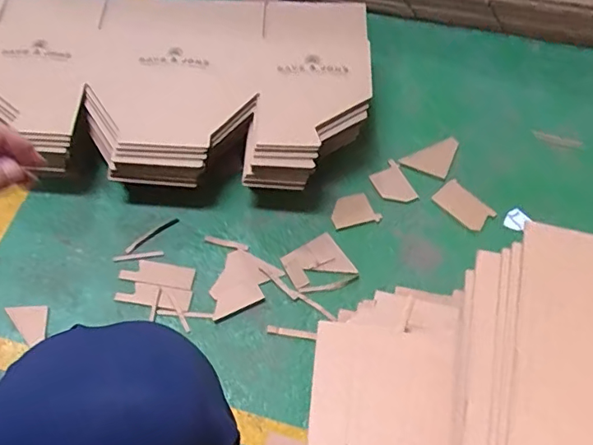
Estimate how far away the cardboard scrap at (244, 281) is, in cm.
86.2
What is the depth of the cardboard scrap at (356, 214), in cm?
93.8
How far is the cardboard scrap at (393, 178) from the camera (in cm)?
96.9
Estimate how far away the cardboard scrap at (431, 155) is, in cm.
101.5
